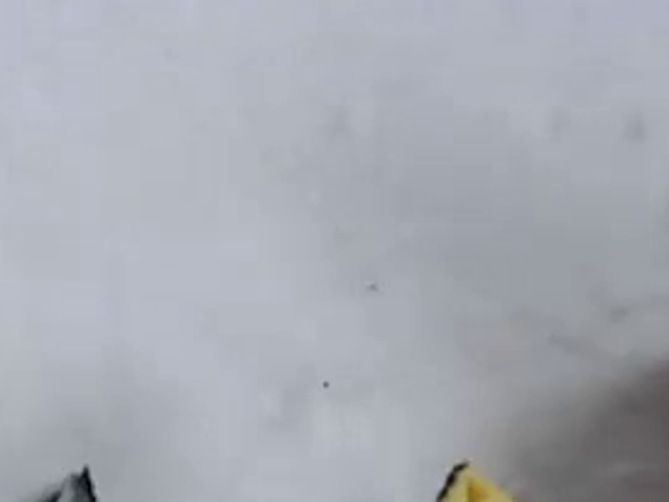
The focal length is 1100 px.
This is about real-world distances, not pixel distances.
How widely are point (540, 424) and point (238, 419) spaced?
5.4 cm

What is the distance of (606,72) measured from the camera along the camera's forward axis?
239 mm

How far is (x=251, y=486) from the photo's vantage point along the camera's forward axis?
190 mm

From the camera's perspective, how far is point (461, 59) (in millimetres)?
237

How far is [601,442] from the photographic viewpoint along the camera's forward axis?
202 mm

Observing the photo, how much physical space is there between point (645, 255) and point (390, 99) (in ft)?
0.190

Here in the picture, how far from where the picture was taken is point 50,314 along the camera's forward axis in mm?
200

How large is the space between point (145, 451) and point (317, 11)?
4.04 inches

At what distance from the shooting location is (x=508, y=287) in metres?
0.214

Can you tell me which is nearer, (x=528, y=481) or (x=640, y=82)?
(x=528, y=481)

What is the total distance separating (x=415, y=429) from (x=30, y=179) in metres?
0.089

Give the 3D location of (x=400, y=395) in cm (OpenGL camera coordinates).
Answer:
(1.2, -2.6, -20.2)

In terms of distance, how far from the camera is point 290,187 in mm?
220

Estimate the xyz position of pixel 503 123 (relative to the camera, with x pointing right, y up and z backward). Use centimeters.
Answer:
(3.3, 2.5, -23.1)

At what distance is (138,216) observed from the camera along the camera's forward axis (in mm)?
212

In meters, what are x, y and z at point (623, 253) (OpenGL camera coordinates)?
(0.054, -0.001, -0.220)

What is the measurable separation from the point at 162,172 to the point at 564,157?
79 millimetres

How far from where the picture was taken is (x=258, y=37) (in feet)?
0.770

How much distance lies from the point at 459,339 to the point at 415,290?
12mm

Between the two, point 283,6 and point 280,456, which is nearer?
point 280,456
